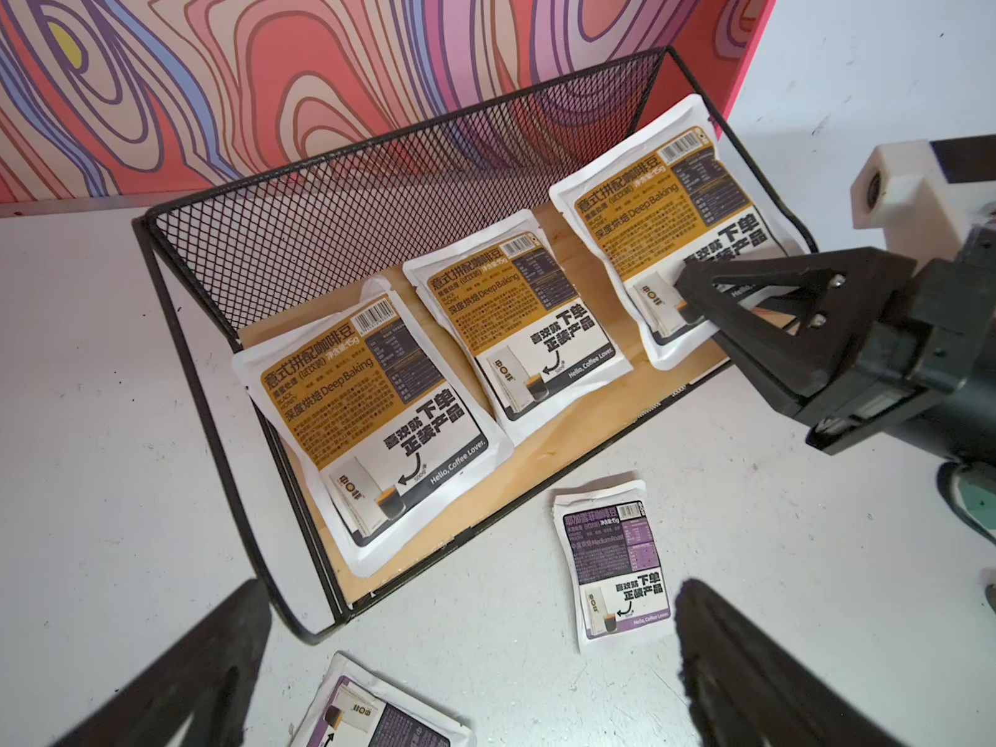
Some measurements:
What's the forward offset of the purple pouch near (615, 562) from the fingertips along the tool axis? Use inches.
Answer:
7.7 in
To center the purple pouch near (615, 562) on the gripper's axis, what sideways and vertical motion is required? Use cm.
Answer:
13.0 cm to the right, 22.3 cm down
